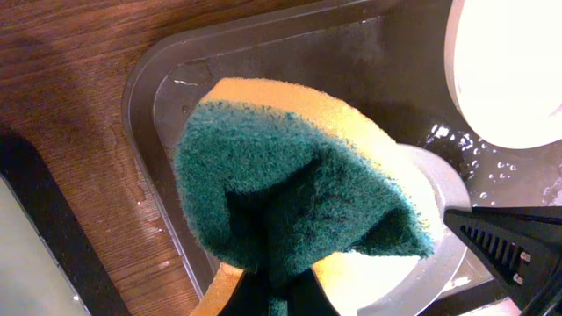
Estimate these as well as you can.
1. What depth does the camera see point (322, 210) at? Answer in m. No need to be exact. Format: JSON
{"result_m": 0.07}
2. depth of point (545, 193) relative to point (152, 236), how much more
Answer in m. No need to be exact. Format: JSON
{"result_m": 0.06}
3. I want to know how far point (152, 236) is from point (406, 139). Answer in m. No need to be exact. Format: JSON
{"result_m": 0.20}
4. How far off is point (399, 297) from whoever took this picture? Answer in m. No need to be exact. Format: JSON
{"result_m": 0.26}
